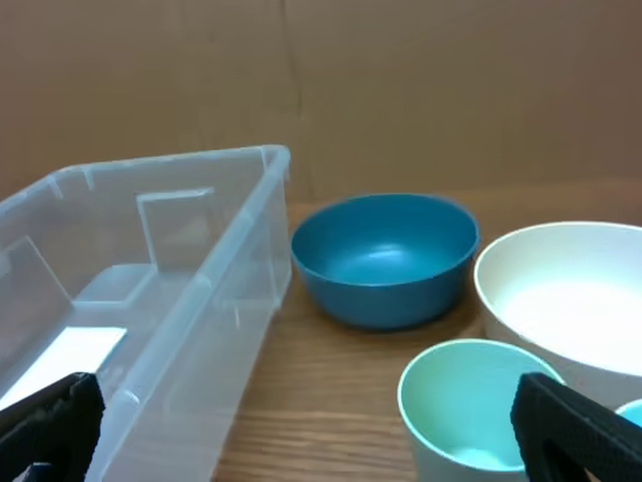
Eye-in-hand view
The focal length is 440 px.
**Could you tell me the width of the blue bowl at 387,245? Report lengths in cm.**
about 15.5 cm

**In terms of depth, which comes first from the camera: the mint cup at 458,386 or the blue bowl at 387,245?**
the mint cup

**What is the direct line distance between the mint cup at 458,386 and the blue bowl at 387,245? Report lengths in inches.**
about 9.3 in

